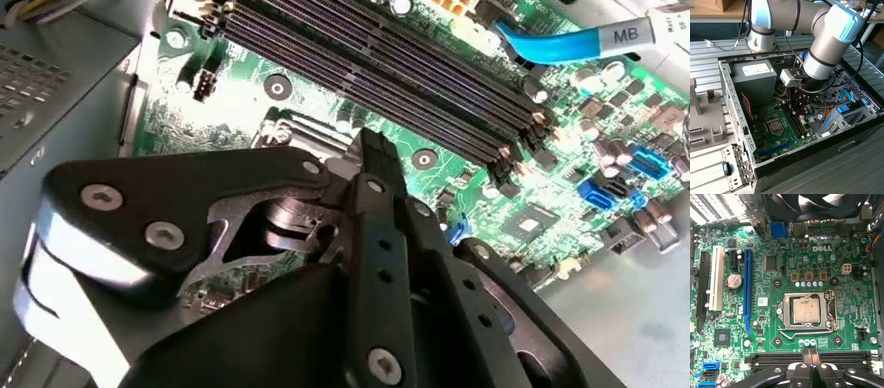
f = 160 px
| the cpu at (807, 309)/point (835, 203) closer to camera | Point (835, 203). |
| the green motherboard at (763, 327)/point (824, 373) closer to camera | Point (824, 373). |
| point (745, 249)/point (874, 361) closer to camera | Point (874, 361). |
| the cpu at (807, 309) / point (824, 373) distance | 10 cm. |
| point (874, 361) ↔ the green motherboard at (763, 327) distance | 14 cm. |
